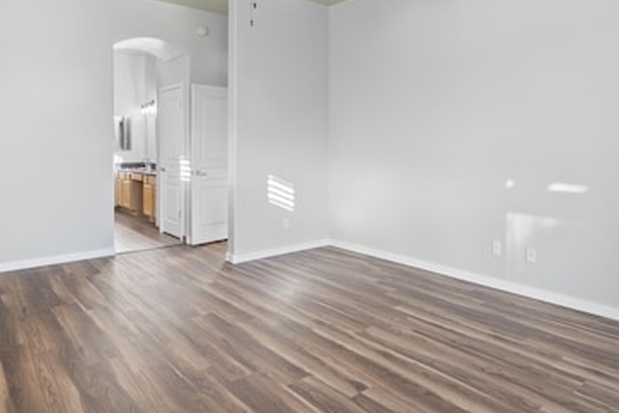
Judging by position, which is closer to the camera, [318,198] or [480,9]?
[480,9]

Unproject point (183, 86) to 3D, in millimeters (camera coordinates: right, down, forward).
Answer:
(-1752, -1730, 6403)

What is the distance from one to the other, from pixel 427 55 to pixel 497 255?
2240mm

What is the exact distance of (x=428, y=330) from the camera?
3514mm

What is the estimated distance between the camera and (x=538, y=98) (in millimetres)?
3867

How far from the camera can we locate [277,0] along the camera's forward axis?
551cm

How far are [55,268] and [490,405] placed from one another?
4.73 meters

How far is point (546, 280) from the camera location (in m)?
4.00

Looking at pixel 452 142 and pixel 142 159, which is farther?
pixel 142 159

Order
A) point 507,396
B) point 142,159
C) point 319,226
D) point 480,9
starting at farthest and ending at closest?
point 142,159 > point 319,226 > point 480,9 > point 507,396

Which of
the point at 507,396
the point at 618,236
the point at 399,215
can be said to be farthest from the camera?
the point at 399,215

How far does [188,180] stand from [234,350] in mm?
3652

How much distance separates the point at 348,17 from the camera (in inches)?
225

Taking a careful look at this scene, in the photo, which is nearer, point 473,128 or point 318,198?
point 473,128

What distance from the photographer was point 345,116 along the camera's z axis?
596 centimetres

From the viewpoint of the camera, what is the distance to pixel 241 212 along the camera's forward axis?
5556 millimetres

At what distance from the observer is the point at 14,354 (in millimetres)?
3306

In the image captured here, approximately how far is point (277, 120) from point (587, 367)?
4153mm

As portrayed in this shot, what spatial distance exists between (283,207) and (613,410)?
4144 mm

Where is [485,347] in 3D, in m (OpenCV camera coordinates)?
(1.22, 0.95, 3.20)

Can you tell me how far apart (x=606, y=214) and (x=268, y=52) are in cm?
406

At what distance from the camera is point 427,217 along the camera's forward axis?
504 centimetres

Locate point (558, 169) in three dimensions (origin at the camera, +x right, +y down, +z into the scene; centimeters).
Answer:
(218, -33, 379)
